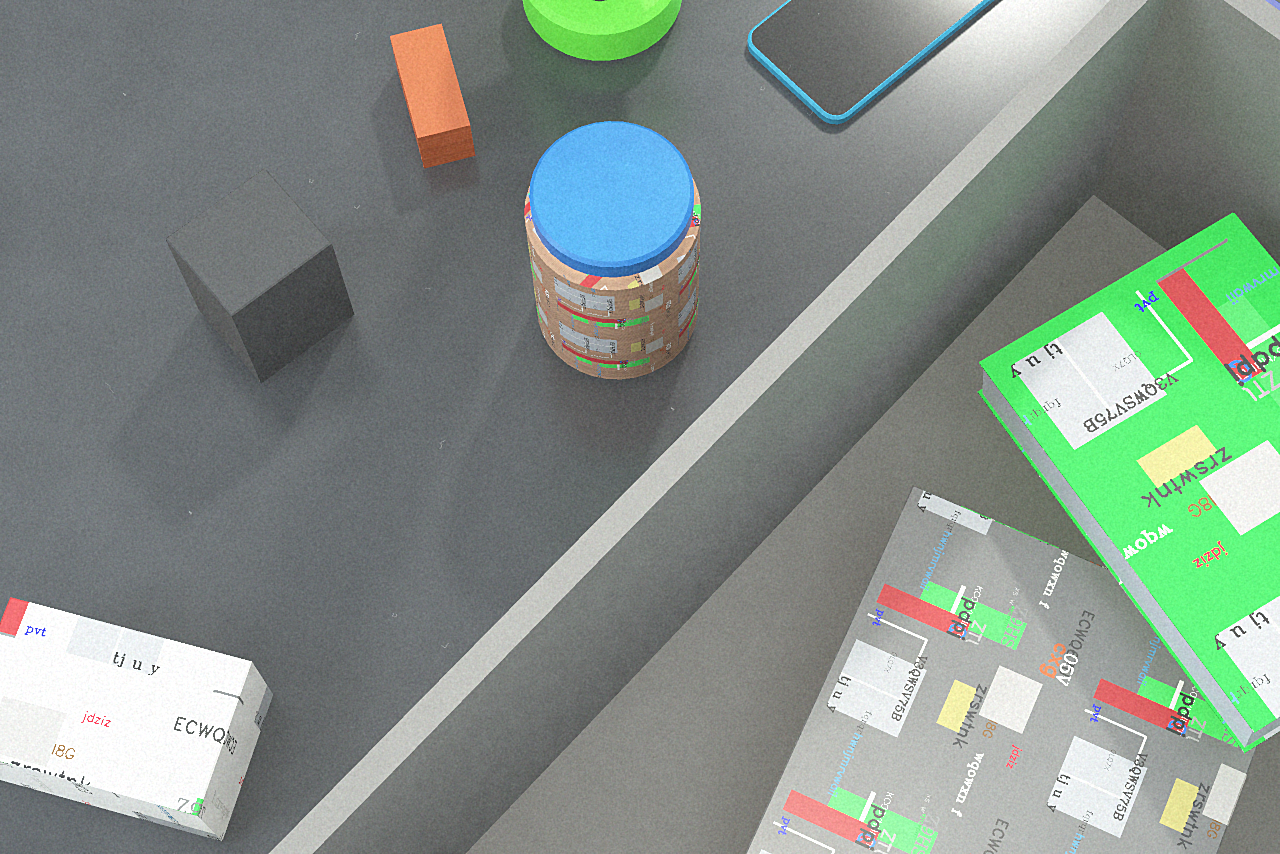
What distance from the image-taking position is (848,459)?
1135mm

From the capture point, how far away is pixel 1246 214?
1.097 m

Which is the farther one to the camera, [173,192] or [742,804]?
[173,192]

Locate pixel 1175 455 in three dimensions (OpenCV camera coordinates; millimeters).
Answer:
(252, 13, 1018)

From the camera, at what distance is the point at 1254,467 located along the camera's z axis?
1.011m

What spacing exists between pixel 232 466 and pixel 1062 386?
432mm

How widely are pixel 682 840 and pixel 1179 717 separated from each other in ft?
0.807

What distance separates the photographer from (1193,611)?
0.987 meters

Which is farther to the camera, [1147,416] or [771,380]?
[1147,416]

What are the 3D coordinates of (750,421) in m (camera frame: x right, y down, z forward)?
(0.047, -0.002, 0.930)

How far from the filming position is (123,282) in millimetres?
1183

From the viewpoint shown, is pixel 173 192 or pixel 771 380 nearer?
pixel 771 380

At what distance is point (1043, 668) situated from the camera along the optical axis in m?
1.035

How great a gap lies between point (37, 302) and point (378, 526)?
0.761 ft

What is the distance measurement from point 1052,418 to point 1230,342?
0.094 metres

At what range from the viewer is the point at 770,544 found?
1118 mm

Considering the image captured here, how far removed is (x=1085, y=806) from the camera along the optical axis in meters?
1.010

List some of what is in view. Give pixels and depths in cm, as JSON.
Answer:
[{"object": "box", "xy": [126, 718], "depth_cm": 102.7}]
